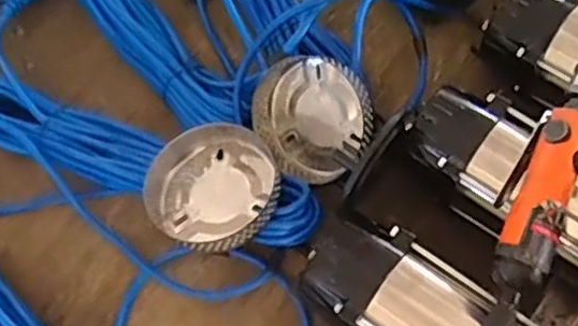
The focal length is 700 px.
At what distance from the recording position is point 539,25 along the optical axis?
583mm

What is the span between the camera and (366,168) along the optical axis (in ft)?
1.831

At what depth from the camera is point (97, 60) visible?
75.5cm

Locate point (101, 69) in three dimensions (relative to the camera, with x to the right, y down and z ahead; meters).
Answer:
(-0.184, -0.093, 0.749)

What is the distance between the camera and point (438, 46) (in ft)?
2.239

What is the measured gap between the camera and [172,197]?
62.0 centimetres

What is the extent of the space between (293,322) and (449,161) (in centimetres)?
19.7

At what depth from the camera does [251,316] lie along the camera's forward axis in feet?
2.039

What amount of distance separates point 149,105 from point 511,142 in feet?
1.176

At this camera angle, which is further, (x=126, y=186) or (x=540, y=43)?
(x=126, y=186)

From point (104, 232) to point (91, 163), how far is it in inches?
2.57

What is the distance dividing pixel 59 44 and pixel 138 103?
0.115 metres

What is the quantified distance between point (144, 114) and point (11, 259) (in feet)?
0.591

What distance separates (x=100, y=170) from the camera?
0.665m

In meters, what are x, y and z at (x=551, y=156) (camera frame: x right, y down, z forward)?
(0.193, -0.005, 0.490)

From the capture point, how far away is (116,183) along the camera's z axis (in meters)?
0.667

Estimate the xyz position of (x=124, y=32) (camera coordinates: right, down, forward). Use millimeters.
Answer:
(-154, -124, 708)

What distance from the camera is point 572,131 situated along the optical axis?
0.494 m

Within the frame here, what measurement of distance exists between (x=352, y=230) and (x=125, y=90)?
0.304m
